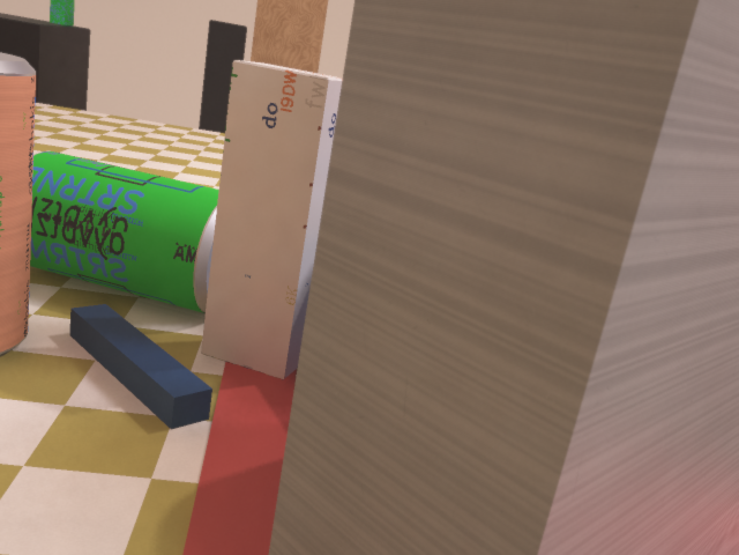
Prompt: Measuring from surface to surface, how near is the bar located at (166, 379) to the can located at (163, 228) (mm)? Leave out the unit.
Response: 26

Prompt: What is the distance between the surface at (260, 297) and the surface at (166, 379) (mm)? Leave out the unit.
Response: 58

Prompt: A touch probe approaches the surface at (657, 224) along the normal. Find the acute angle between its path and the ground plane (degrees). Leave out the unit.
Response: 0

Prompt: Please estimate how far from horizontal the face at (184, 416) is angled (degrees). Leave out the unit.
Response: 90

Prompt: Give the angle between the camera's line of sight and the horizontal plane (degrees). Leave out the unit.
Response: 17

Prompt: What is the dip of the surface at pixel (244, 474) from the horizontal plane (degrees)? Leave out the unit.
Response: 0

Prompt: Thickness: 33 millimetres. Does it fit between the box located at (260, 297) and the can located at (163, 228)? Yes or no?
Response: No.

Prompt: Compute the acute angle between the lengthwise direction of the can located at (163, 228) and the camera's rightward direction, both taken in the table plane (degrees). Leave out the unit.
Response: 15

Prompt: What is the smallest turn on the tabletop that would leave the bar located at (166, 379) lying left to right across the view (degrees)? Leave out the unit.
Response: 46

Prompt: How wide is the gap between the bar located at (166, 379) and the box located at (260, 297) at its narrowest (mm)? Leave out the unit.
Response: 27

